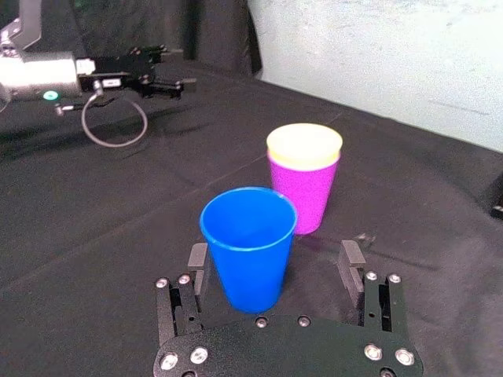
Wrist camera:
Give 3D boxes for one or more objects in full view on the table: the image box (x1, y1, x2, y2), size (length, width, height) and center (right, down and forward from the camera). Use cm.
- blue plastic cup: [200, 187, 297, 313], [6.3, 6.1, 8.3], [-0.1, 5.1, 22.9] cm

